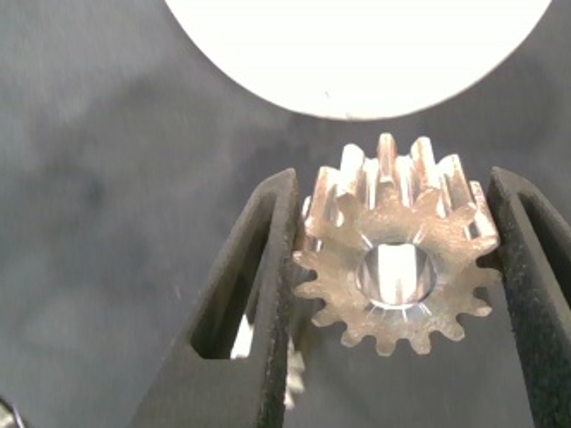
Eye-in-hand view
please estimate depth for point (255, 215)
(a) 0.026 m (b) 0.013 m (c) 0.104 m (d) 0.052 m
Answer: c
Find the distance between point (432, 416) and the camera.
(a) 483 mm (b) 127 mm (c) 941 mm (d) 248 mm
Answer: d
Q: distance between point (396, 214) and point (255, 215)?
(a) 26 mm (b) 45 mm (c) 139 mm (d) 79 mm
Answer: a
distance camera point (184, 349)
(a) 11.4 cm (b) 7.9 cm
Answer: b
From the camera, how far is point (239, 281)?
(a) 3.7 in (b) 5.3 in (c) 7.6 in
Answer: a
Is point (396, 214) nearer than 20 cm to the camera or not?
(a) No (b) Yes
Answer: b
